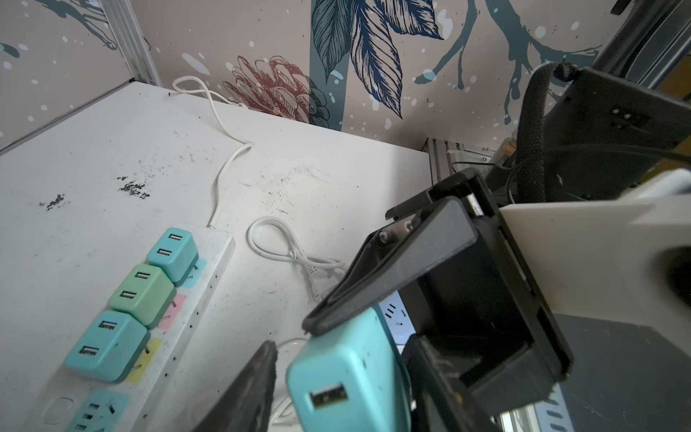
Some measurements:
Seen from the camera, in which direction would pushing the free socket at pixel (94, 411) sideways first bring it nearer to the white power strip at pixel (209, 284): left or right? Right.
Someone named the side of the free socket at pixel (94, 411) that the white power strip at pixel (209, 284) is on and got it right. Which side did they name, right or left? Right.
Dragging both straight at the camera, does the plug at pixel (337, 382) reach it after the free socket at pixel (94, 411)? No.
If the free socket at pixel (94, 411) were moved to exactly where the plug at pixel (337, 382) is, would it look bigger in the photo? Yes.
